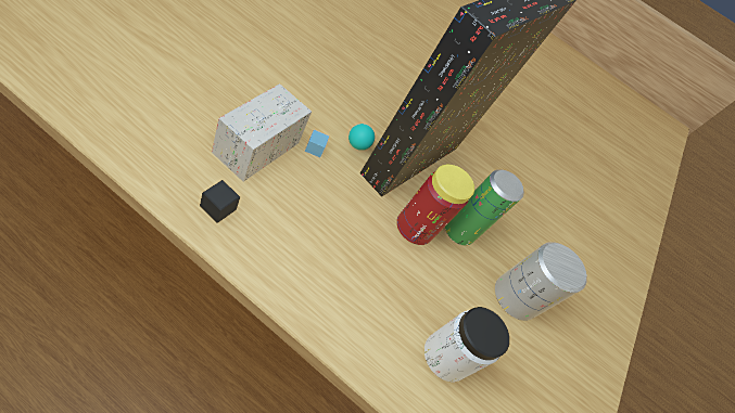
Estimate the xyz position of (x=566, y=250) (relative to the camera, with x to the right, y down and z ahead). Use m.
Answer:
(0.267, 0.060, 0.709)

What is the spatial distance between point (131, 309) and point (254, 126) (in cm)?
83.6

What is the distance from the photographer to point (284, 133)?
0.701m

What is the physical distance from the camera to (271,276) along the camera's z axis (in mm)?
641

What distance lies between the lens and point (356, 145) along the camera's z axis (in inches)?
31.49

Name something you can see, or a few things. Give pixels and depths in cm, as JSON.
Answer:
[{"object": "jar", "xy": [435, 204], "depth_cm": 67.9}, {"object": "can", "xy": [541, 281], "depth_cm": 68.3}, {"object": "box", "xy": [465, 78], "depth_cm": 59.6}]

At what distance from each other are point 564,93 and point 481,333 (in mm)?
755

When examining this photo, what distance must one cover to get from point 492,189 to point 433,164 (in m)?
0.191

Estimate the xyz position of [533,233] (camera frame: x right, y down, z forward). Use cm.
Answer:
(27.5, 4.5, 86.8)

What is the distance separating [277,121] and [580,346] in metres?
0.549

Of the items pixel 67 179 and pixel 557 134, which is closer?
pixel 557 134

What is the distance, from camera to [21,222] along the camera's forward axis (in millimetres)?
1265

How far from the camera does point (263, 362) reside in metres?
1.317

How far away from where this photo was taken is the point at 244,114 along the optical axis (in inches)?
26.52

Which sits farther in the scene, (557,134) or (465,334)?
(557,134)

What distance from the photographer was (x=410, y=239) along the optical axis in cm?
74.5

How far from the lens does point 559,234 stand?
2.923 feet

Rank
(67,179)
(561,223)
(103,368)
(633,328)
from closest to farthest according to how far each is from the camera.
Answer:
(633,328)
(561,223)
(103,368)
(67,179)
